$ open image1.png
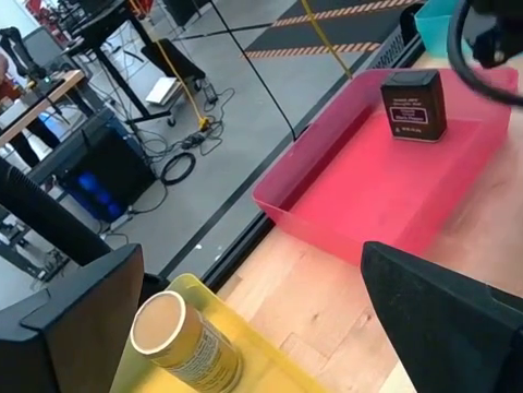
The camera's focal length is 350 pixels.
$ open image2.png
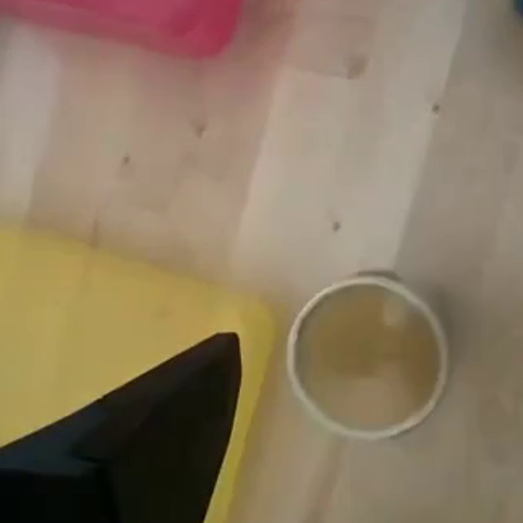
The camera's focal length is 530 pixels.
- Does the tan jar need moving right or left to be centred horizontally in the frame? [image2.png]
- left
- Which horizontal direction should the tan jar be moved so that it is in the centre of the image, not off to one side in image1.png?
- right
